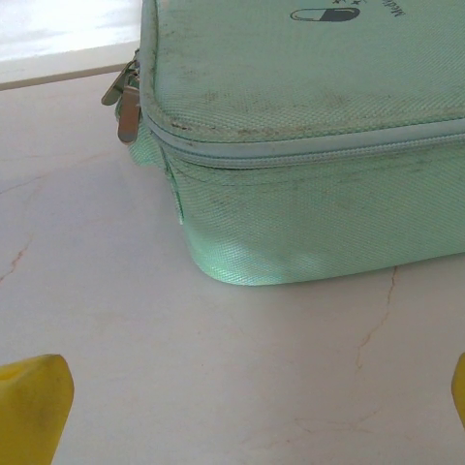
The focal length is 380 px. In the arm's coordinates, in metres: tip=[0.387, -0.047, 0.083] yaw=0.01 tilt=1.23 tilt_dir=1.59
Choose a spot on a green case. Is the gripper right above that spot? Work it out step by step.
Green case: at (332, 138)
Going straight down, the gripper lands at: (267, 454)
Error right in the image ~ 0.027 m
Error up in the image ~ 0.077 m
Image right, in the arm's axes = (cos(yaw), sin(yaw)) = (cos(0.01), sin(0.01)) = (1.000, 0.010)
Image up, in the arm's axes = (-sin(yaw), cos(yaw)) = (-0.010, 1.000)
Move = error right * image right + error up * image up = 0.027 * (1.000, 0.010) + 0.077 * (-0.010, 1.000) = (0.026, 0.077) m
Goal = tip + move = (0.387, -0.047) + (0.026, 0.077) = (0.413, 0.030) m
Distance to move = sqrt(0.026**2 + 0.077**2) = 0.081 m
Lined up (within 0.02 m)? 0.081 >= 0.02, so no
